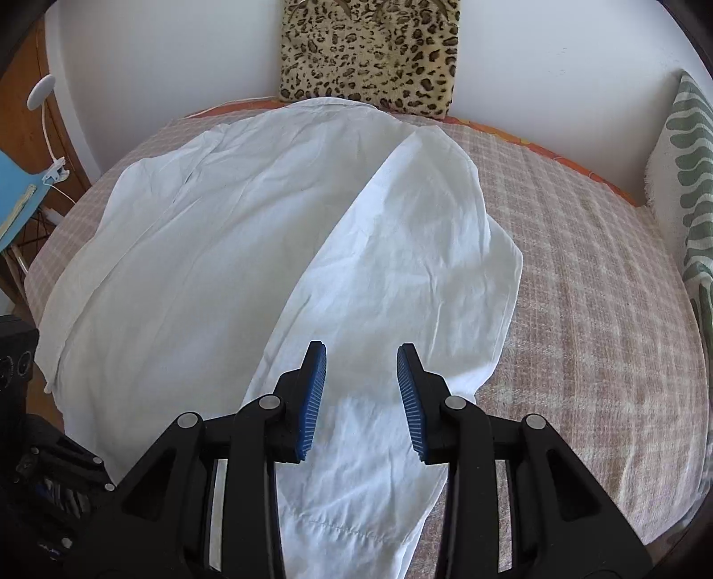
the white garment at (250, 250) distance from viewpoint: 20.4 cm.
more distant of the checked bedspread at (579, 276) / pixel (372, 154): Pixel (372, 154).
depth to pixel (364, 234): 20.7 cm.
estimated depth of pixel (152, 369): 13.9 cm.
